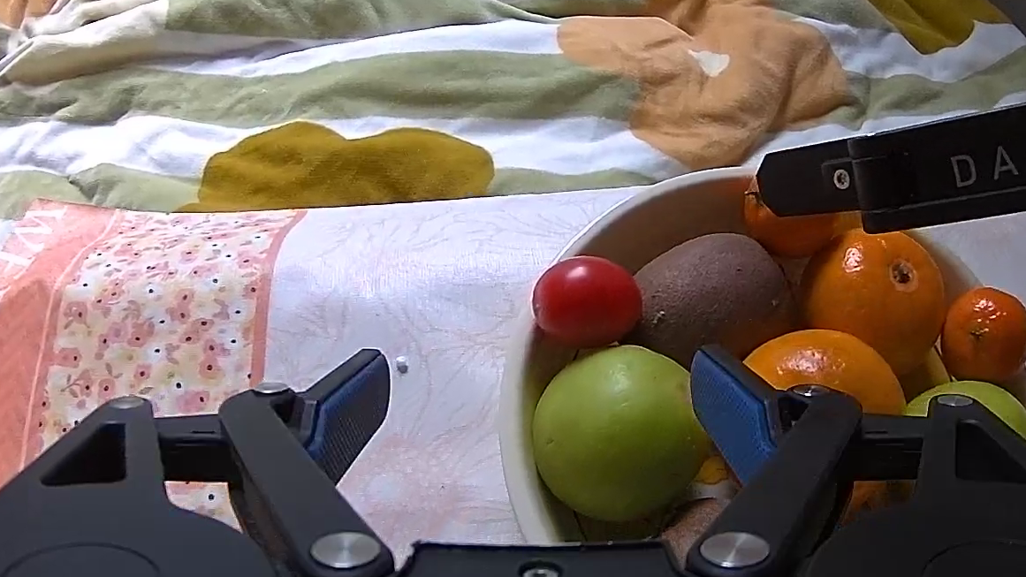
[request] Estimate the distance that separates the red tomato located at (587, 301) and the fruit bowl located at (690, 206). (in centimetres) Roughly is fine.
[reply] 7 cm
